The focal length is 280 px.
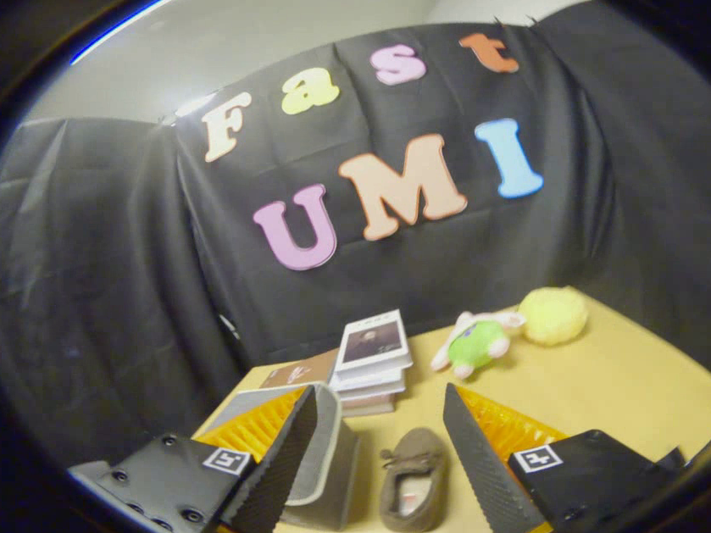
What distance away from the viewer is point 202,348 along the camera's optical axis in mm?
918

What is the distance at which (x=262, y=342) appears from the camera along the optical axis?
1119 millimetres

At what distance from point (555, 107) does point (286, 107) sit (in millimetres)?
1043

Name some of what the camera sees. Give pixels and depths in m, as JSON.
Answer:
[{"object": "yellow fluffy ball", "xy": [553, 315], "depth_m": 0.483}]

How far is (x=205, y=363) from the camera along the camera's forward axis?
0.901 m

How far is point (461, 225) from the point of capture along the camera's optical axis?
0.884m

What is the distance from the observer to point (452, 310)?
0.957 m

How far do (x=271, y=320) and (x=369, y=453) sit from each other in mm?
808

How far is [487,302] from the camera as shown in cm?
91.3

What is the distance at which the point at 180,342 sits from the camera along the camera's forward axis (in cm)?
84.3

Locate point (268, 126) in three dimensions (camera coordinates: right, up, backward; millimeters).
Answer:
(-378, 663, -979)

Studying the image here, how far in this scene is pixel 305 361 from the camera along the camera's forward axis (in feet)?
2.511

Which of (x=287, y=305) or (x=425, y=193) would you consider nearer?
(x=425, y=193)

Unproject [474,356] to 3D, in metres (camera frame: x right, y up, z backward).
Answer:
(0.245, -0.214, -0.511)

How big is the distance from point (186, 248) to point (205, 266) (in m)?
0.129

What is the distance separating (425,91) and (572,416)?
1168 mm

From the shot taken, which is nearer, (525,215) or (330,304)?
(525,215)

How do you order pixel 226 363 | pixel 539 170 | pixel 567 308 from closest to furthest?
pixel 567 308, pixel 539 170, pixel 226 363
